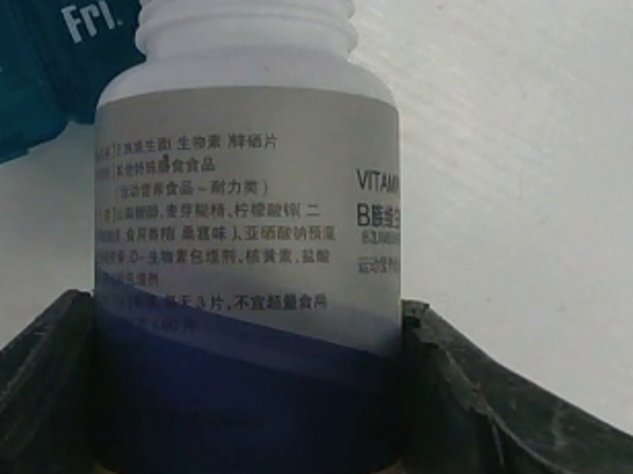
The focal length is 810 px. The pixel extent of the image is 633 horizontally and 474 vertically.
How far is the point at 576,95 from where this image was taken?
7.69 inches

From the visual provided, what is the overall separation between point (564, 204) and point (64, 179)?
121mm

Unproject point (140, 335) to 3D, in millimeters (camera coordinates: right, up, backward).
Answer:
(-25, -14, -114)

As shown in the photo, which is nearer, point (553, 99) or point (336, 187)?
point (336, 187)

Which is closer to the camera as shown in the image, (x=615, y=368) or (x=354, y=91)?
(x=354, y=91)

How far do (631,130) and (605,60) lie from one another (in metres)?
0.019

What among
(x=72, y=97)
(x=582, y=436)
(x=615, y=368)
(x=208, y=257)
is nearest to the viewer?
(x=582, y=436)

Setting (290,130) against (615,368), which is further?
(615,368)

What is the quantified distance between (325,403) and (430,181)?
0.311ft

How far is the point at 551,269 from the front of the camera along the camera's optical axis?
0.681 feet

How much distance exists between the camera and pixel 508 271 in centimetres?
20.6

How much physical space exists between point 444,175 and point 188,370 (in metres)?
0.104

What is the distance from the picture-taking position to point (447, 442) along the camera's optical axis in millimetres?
102

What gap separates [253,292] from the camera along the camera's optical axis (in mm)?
111

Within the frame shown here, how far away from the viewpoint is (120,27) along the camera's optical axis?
155 mm

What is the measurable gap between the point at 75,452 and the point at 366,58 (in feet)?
0.365

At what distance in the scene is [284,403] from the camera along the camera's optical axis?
0.111 meters

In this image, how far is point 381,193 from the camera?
12.2 centimetres

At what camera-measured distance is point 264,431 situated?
11.0 centimetres

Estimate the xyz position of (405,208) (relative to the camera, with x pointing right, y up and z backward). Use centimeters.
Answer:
(2.1, 0.7, -19.7)

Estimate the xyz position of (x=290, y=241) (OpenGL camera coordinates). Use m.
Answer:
(-0.004, -0.001, -0.112)

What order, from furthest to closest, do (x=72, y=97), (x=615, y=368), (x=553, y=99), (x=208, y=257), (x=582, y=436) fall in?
(x=615, y=368), (x=553, y=99), (x=72, y=97), (x=208, y=257), (x=582, y=436)
